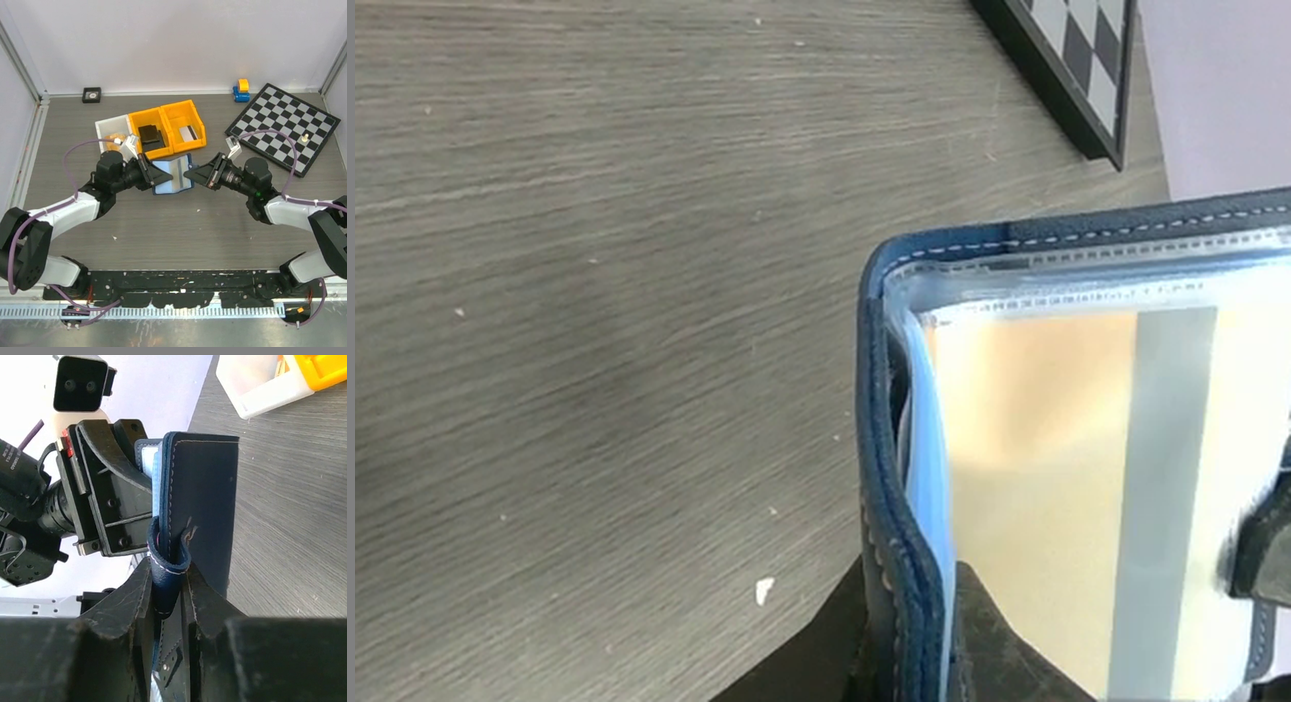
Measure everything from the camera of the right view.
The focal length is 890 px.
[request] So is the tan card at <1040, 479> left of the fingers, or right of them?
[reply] Right.
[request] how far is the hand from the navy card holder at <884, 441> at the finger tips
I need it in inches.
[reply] 1.7 in.
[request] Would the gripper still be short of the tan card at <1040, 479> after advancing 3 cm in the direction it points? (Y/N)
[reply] N.
